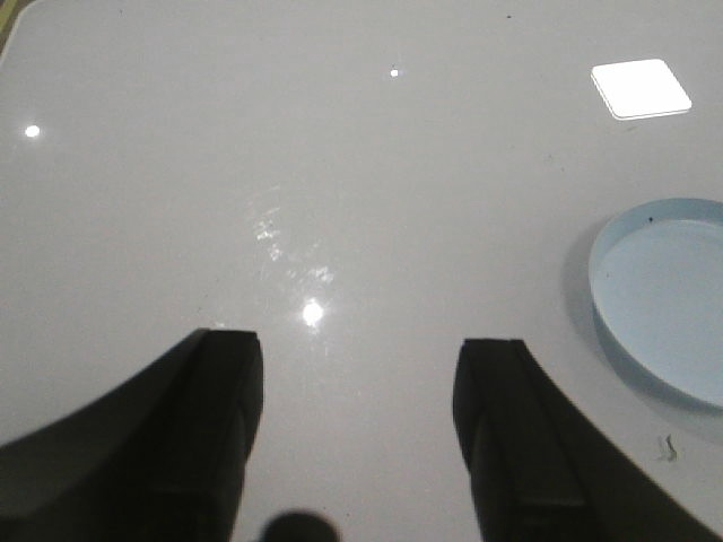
(1) Is the distance from the camera to the surface at <215, 153> greater than the distance to the surface at <591, 377>?
1) No 2) Yes
Solution: 2
(2) Is the distance from the camera to the surface at <207, 342> greater than the distance to the surface at <655, 157>?
1) No 2) Yes
Solution: 1
(3) How far is the surface at <486, 197> from me, looking through this camera?
1) 1065 mm 2) 1541 mm 3) 508 mm 4) 736 mm
Solution: 3
(4) How much distance separates the camera from the surface at <254, 209>?
1) 786 mm 2) 515 mm 3) 337 mm 4) 221 mm
Solution: 2
